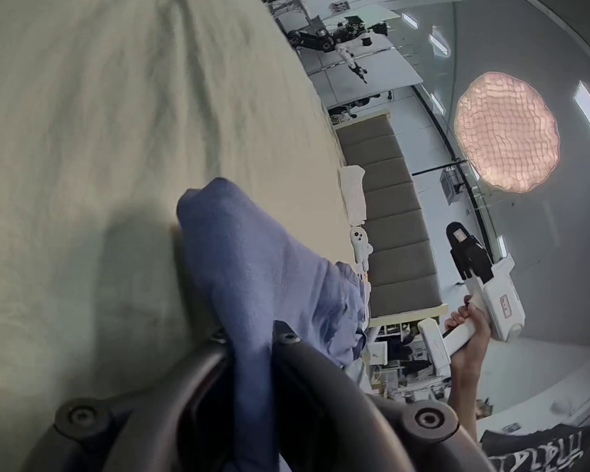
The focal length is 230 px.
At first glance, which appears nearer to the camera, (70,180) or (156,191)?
(70,180)

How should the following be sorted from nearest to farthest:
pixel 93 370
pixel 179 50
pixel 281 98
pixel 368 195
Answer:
pixel 93 370 → pixel 179 50 → pixel 281 98 → pixel 368 195

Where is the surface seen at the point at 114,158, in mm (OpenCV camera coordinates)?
(-78, -33, 77)

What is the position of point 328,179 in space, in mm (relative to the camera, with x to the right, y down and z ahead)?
(93, -153, 626)

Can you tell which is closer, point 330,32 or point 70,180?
point 70,180

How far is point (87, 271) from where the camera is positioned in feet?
0.202

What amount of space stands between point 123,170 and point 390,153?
1.364 meters

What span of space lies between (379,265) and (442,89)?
871.5 cm

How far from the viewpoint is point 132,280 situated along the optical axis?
0.078 metres

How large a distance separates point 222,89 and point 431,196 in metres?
7.827

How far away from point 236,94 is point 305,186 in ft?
0.648

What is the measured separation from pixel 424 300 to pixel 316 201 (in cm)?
90.0

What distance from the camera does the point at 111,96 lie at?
7.4 cm

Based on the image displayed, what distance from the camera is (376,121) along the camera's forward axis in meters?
1.297

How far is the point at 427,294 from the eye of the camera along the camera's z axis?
1008 millimetres

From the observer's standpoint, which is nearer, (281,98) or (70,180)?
(70,180)

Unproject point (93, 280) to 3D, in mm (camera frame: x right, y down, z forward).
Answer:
(-73, 18, 64)

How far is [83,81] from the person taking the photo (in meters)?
0.058

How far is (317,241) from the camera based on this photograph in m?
0.375

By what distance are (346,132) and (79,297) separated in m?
1.517

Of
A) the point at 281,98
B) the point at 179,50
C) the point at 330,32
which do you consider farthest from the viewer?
the point at 330,32

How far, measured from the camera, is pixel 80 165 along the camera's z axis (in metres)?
0.061

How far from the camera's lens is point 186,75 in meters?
0.131
